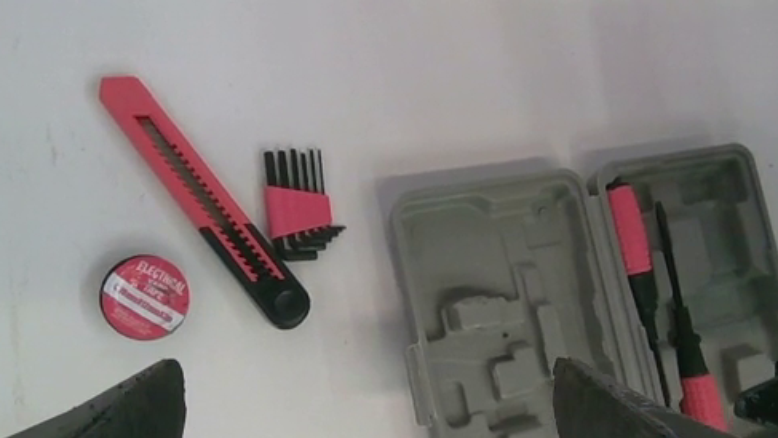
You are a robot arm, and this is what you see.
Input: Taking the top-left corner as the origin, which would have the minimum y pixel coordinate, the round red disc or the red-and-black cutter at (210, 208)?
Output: the red-and-black cutter
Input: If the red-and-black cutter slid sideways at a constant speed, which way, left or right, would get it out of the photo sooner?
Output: left
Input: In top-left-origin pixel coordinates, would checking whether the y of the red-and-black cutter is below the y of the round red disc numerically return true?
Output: yes
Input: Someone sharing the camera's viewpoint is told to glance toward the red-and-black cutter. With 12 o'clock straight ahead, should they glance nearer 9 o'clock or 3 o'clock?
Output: 9 o'clock
